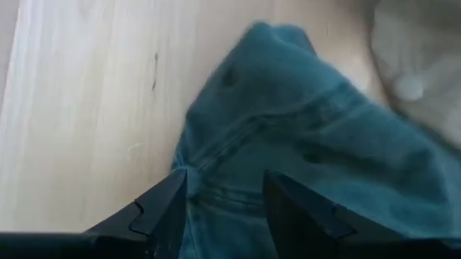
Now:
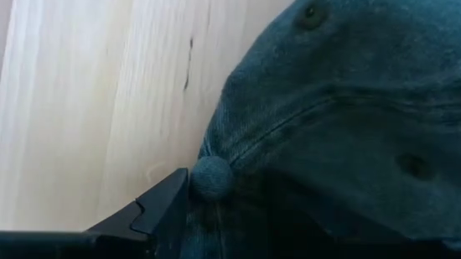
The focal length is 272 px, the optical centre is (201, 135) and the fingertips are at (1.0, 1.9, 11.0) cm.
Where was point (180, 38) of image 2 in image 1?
[148, 54]
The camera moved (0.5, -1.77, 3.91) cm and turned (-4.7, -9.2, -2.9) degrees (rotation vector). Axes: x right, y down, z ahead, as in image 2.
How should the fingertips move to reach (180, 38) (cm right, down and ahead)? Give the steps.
In image 1: (148, 54)
Lens distortion: small
Without the rotation = (148, 54) rotated by (4.7, 9.2, 2.9) degrees = (196, 29)
Shift in x = 196 − 180 = 16 px
Pixels from centre = 196 − 201 = -5 px
Depth = (focal length × move right − pixels from centre × move ahead) / shift = (272 × 0.5 − (-5) × 3.91) / 16 = (136 − (-19.55)) / 16 = 155.55 / 16 = 9.7 cm
Right of the camera = (x − centre x) × depth / focal length = (180 − 201) × 9.7 / 272 = -0.7 cm
Down from the camera = (y − centre y) × depth / focal length = (38 − 135) × 9.7 / 272 = -3.5 cm
From the fingertips = (right, down, depth) − fingertips = (-0.7, -3.5, 9.7) − (1.0, 1.9, 11.0) = (-1.7, -5.4, -1.3) cm
Is that point where the fingertips would close? no
